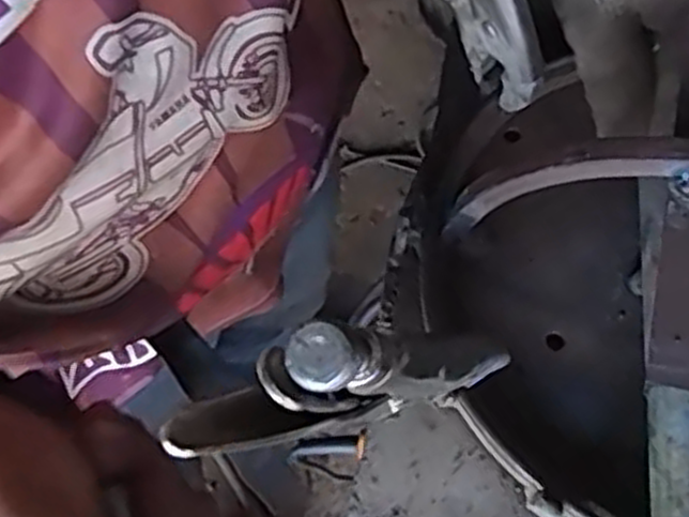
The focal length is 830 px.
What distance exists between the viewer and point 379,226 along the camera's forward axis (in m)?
1.280

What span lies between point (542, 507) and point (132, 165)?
18.8 centimetres

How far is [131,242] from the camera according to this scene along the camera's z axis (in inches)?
11.21

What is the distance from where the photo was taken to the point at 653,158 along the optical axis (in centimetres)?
26.0

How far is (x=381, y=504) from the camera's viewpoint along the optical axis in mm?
326

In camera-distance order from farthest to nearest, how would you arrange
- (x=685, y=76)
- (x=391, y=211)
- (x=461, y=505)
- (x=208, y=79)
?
(x=391, y=211) > (x=461, y=505) > (x=685, y=76) > (x=208, y=79)

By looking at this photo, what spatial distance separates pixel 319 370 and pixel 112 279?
158mm

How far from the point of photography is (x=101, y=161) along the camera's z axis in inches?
10.13

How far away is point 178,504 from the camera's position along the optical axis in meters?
0.272

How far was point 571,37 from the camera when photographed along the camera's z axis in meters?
0.340

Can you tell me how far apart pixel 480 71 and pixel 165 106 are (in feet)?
0.516

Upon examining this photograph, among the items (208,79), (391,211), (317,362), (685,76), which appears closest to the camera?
(317,362)

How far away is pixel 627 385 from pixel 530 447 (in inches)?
2.04

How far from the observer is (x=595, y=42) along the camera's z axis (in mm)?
333

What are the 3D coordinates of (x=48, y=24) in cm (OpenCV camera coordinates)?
(-7.1, -5.7, 22.7)

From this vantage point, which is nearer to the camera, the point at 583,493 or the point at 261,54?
the point at 261,54

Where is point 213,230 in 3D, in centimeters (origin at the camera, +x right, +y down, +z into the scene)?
(-4.4, -0.9, 30.3)

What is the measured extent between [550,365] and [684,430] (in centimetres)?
7.2

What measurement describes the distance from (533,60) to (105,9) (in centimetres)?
16.6

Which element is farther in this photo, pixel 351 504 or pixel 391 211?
pixel 391 211

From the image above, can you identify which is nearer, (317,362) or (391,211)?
(317,362)

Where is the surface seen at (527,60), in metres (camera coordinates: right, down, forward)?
(0.073, -0.078, 0.325)

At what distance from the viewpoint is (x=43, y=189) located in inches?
9.61
